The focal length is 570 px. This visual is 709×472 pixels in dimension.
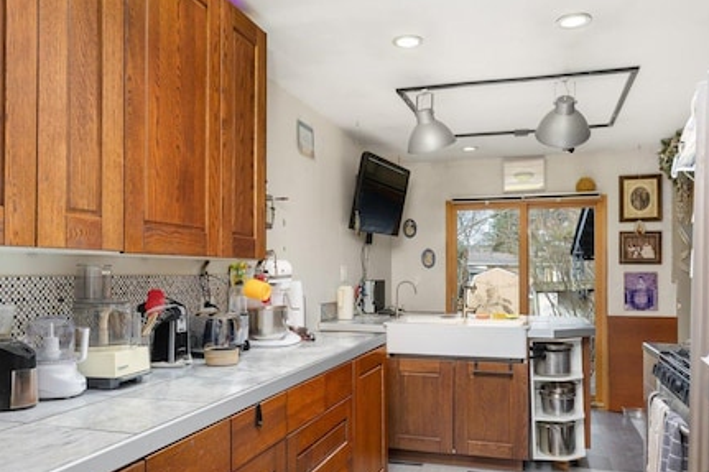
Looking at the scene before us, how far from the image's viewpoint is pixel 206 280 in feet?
8.88

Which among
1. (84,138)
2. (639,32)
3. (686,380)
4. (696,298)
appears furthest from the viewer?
(639,32)

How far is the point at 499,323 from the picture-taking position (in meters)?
3.58

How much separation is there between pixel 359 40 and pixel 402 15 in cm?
32

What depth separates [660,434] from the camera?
191 centimetres

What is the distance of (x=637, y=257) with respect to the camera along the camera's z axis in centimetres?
513

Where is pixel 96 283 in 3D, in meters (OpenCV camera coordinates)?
(-0.86, 0.16, 1.90)

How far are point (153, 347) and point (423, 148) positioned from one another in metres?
1.98

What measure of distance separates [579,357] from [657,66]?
172 cm

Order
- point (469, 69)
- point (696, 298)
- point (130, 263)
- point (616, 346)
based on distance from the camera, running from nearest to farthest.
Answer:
point (696, 298)
point (130, 263)
point (469, 69)
point (616, 346)

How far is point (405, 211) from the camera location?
18.9ft

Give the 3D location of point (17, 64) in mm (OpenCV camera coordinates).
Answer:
(-774, -389, 1341)

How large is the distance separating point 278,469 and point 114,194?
3.25 ft

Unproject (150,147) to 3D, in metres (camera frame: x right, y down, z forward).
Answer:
(-0.64, -0.27, 1.80)

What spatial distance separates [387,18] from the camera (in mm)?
2549

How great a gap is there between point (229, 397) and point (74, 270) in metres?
0.80

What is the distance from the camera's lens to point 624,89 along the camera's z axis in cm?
346

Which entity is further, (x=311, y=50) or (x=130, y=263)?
(x=311, y=50)

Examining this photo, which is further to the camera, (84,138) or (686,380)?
(686,380)

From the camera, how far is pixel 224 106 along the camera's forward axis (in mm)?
2221

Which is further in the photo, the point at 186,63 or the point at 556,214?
the point at 556,214

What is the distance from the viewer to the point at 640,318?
5.06 m

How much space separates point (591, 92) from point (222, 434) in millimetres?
3079
